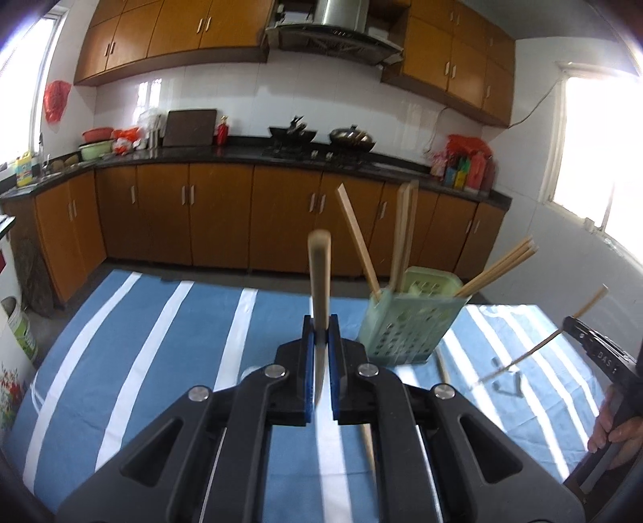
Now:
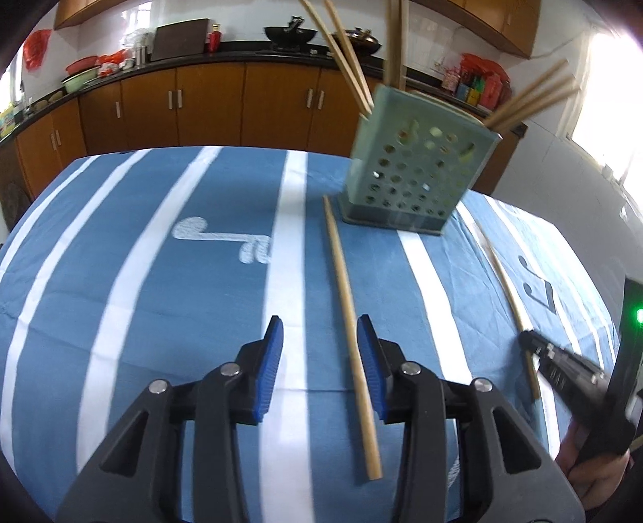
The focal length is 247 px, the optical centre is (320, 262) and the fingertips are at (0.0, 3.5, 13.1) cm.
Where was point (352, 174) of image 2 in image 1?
[364, 331]
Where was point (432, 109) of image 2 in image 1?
[420, 300]
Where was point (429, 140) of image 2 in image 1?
[418, 312]
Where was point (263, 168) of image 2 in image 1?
[293, 317]
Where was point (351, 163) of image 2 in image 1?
[363, 322]
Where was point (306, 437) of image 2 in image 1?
[347, 499]
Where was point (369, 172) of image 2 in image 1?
[376, 339]
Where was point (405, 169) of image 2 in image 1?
[401, 333]
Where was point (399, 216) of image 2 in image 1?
[396, 358]
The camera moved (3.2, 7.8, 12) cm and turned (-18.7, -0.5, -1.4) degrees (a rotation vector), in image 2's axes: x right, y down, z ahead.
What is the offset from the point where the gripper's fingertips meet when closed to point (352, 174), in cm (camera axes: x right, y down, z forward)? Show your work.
In image 1: (364, 331)
Lens distortion: too large to triangulate
Estimated depth ≈ 23.1 cm
Right of the camera ≈ 3.1 cm
Down from the camera ≈ -8.6 cm
Offset = (right, down, depth) - fingertips = (3.1, -8.6, 23.1) - (0.0, 3.5, 13.1) = (3.1, -12.1, 10.0) cm
Would the fingertips close on that exact spot? no
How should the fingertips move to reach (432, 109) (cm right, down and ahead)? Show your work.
In image 1: (420, 300)
Lens distortion: too large to triangulate
Estimated depth ≈ 15.2 cm
Right of the camera ≈ 8.8 cm
Down from the camera ≈ -12.0 cm
Offset = (right, down, depth) - fingertips = (8.8, -12.0, 15.2) - (0.0, 3.5, 13.1) = (8.8, -15.5, 2.1) cm
Would the fingertips close on that exact spot? no
